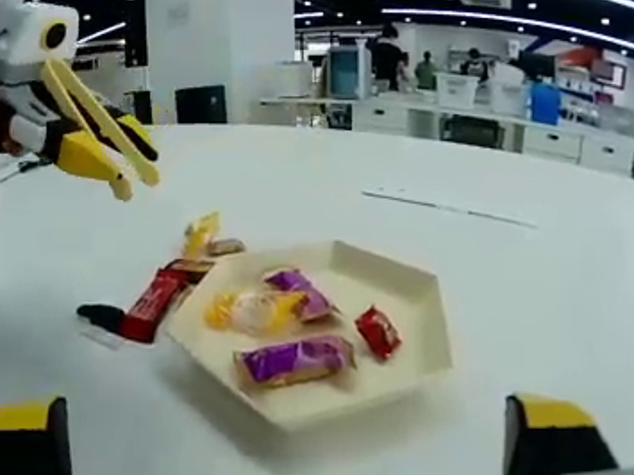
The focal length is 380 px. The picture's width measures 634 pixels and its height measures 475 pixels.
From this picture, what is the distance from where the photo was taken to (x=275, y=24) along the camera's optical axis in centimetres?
307.8

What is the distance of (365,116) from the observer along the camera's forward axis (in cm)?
248.0

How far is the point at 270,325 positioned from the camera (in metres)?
0.273

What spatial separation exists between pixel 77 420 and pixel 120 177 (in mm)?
173

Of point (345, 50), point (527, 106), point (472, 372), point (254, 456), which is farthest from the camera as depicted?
point (345, 50)

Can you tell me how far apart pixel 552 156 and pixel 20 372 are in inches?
100.59

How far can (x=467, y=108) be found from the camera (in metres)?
2.221

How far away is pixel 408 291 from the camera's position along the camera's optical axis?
32.8 centimetres

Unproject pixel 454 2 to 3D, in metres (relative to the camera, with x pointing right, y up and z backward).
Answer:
(2.478, 4.070, -5.314)

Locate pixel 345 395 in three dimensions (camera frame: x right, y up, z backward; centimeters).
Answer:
(2.0, -10.3, -23.0)

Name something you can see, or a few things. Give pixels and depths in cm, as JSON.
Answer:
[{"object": "red bar", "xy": [150, 304], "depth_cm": 30.3}, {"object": "white tabletop", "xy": [581, 283], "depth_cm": 35.7}]

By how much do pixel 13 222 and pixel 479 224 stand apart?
0.785 m

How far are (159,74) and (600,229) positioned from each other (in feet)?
11.371

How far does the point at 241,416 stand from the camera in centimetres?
21.8

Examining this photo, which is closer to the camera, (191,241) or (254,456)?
(254,456)

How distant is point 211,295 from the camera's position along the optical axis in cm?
30.5

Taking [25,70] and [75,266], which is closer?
[25,70]

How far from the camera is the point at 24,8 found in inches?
7.26
